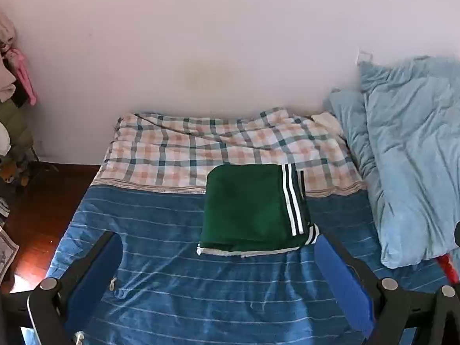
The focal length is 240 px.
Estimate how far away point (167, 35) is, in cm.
93.9
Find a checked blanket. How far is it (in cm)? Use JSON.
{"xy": [216, 143], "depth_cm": 106.3}
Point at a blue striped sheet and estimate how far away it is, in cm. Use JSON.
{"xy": [200, 292], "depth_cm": 58.1}
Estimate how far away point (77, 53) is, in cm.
98.6
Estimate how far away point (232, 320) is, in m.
0.519
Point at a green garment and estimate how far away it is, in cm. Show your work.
Position in the image: (249, 206)
Edges: (204, 210), (308, 210)
Size in pixels = 308 − 204 = 104 px
True size ≈ 30.7 cm
Distance = focal length × true size / size in pixels = 240 × 30.7 / 104 = 70.8 cm
